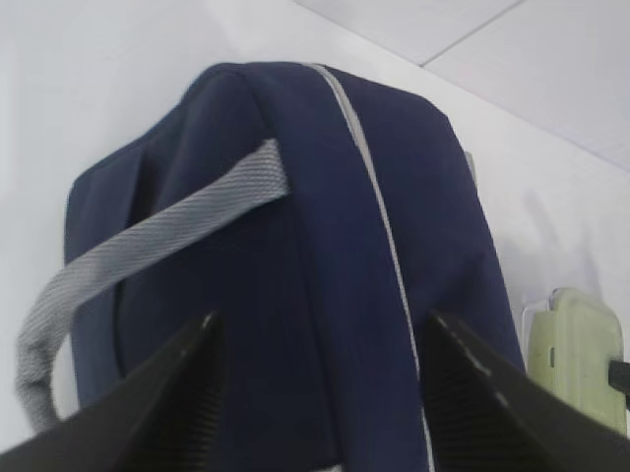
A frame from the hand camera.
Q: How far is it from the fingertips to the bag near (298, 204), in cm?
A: 5.2cm.
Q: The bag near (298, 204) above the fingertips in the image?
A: Yep.
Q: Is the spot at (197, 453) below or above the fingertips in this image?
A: Below.
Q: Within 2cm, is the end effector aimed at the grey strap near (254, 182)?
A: Nope.
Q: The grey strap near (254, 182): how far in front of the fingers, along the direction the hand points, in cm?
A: 5.2cm.
